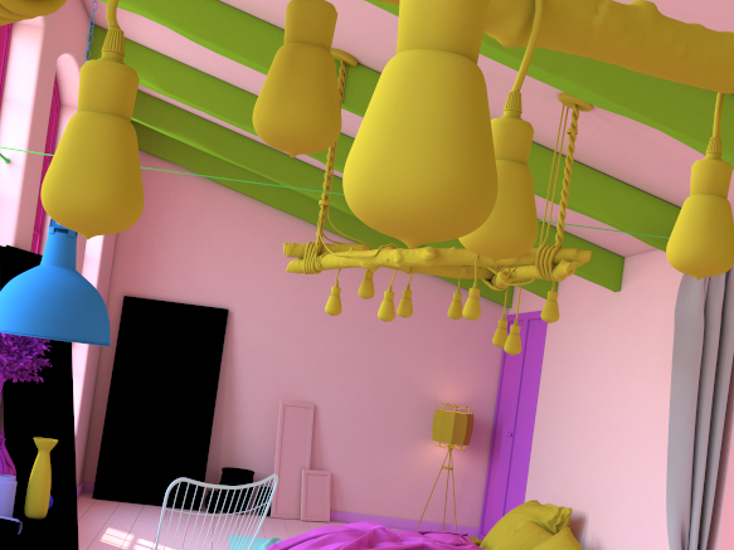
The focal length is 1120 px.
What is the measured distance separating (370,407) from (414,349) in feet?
2.71

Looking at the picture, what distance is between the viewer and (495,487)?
12272mm

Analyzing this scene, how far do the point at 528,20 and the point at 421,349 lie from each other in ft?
37.2

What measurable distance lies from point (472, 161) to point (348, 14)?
5667mm

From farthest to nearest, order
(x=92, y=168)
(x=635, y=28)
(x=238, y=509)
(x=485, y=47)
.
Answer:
(x=238, y=509), (x=485, y=47), (x=635, y=28), (x=92, y=168)

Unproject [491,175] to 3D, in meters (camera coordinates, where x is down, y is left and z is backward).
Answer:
(-0.06, -0.08, -0.71)

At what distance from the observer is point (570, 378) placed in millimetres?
10132

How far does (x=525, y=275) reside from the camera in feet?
20.8

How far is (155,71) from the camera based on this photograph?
29.0ft

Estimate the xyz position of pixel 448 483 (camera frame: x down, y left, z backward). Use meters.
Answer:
(2.38, -0.93, -12.61)

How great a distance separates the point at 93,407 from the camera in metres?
12.2

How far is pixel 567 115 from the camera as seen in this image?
6.15 m

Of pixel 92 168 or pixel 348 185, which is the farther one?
pixel 92 168

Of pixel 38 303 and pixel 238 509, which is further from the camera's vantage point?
pixel 238 509

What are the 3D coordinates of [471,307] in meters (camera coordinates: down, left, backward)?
(0.18, -0.56, -5.98)

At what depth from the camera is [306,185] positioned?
1076 centimetres

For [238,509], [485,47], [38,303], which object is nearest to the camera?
[38,303]

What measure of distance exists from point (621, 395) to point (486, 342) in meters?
4.05

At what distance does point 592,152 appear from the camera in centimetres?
683

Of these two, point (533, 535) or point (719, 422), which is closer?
point (719, 422)

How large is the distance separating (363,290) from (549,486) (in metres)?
4.27

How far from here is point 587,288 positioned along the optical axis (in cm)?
1006

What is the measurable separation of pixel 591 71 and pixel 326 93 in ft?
13.1
